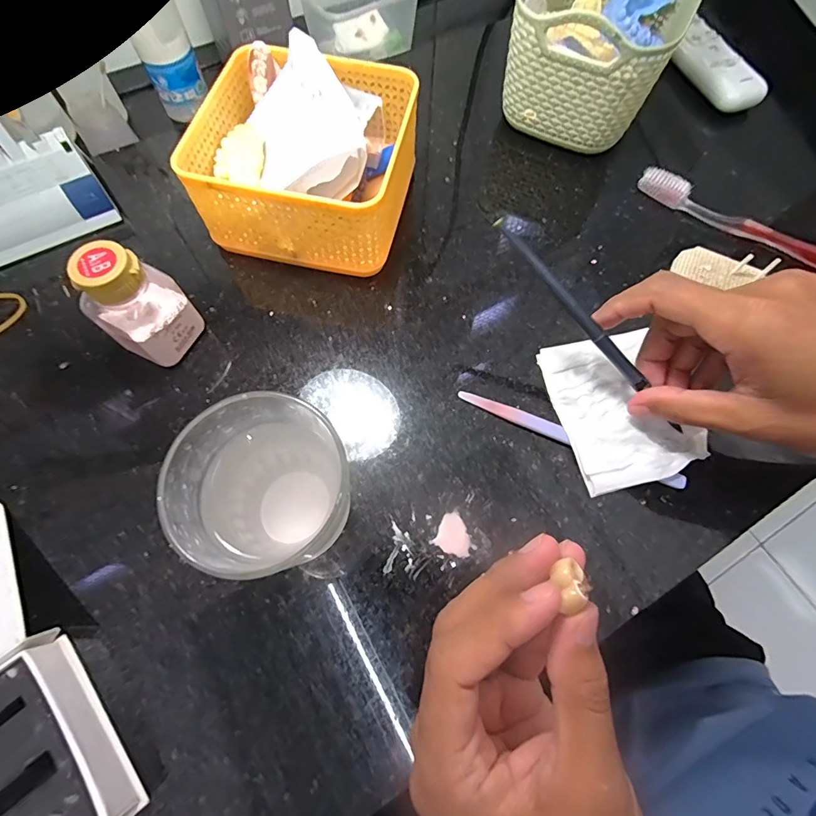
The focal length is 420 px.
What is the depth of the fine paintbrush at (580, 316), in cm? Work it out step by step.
Edge pixels: (497, 220), (643, 388)
True size parallel to the image plane ≈ 12.5 cm
Apparent size = √((643 − 497)² + (388 − 220)²) = 223 px
Distance from the camera = focal length × true size / apparent size = 420 × 12.5 / 223 = 23.5 cm
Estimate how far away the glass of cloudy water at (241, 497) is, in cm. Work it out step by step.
Edge pixels: (156, 485), (351, 485)
True size parallel to the image plane ≈ 9.1 cm
Apparent size = 351 − 156 = 195 px
Distance from the camera = focal length × true size / apparent size = 420 × 9.1 / 195 = 19.6 cm
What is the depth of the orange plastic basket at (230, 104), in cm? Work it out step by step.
Edge pixels: (171, 153), (407, 196)
True size parallel to the image plane ≈ 16.5 cm
Apparent size = √((407 − 171)² + (196 − 153)²) = 240 px
Distance from the camera = focal length × true size / apparent size = 420 × 16.5 / 240 = 28.9 cm
